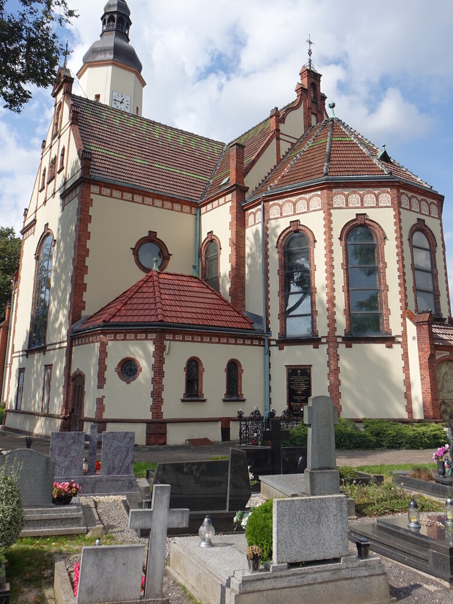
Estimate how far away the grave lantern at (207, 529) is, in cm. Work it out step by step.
Endpoints: (206, 515), (206, 547)
True span ≈ 39.8 cm
Apparent span = 547 - 515 = 32 px
Focal length ≈ 530 px
Distance from the camera = focal length * true span / apparent span = 530 * 39.8 / 32 = 659.2 cm
